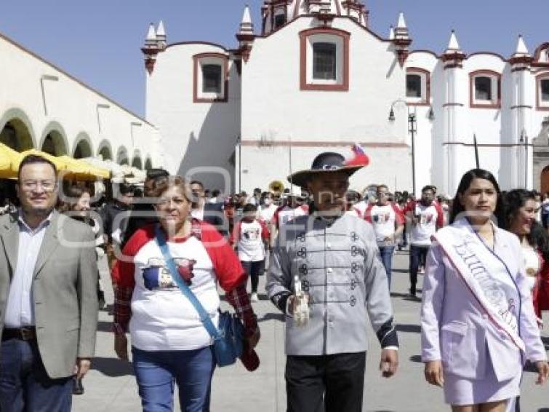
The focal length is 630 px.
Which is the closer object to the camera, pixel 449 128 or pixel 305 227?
pixel 305 227

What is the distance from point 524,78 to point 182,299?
40.1 metres

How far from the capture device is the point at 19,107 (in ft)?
58.0

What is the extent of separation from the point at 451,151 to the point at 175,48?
58.3 ft

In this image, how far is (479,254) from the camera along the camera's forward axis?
3.21 meters

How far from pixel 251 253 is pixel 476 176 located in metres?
6.35

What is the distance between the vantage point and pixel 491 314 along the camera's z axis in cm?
311

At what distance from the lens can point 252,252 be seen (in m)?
9.59

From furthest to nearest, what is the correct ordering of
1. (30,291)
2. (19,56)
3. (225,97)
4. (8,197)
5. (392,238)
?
(225,97) > (8,197) > (19,56) > (392,238) > (30,291)

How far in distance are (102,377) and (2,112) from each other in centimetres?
1291

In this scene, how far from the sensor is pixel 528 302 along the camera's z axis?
3.29m

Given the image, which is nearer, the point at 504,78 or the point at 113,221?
the point at 113,221

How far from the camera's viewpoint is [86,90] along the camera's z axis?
23.9 m

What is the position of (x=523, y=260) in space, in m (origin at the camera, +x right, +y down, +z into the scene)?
(1.31, 0.29, 3.36)

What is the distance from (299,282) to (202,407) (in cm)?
88

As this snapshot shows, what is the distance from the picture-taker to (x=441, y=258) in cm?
326

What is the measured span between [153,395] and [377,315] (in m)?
1.28

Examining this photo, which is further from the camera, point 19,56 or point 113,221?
point 19,56

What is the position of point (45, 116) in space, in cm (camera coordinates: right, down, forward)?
(-725, -284, 1982)

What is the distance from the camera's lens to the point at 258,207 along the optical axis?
49.2ft

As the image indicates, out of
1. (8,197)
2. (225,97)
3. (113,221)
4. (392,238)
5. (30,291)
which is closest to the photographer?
(30,291)

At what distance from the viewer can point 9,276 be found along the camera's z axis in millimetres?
3120

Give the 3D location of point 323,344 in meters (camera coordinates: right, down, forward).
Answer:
(0.26, 0.73, 3.35)
